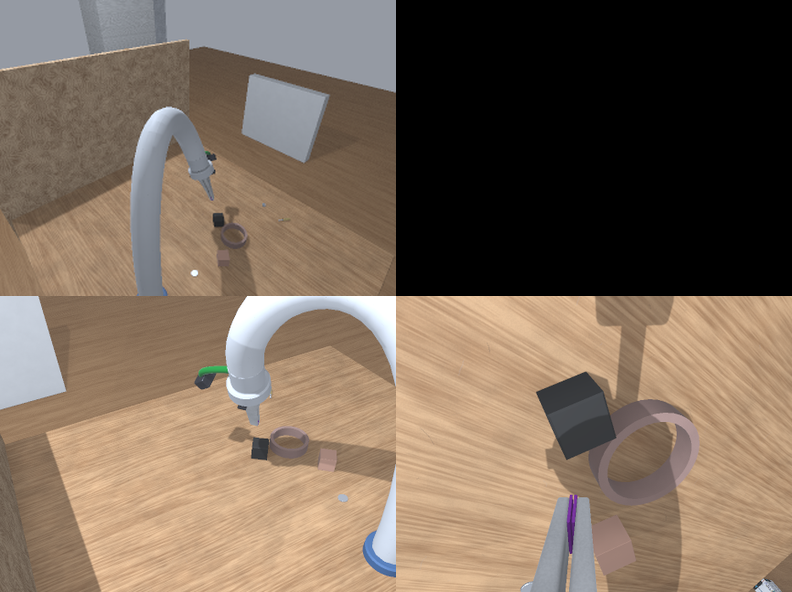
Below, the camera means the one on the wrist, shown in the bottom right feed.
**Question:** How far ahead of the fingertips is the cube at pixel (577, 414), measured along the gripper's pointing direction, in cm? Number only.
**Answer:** 7.9

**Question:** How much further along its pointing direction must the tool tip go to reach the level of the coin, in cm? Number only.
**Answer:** 10.0

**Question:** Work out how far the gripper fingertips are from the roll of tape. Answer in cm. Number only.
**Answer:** 17.7

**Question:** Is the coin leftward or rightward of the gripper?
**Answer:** left

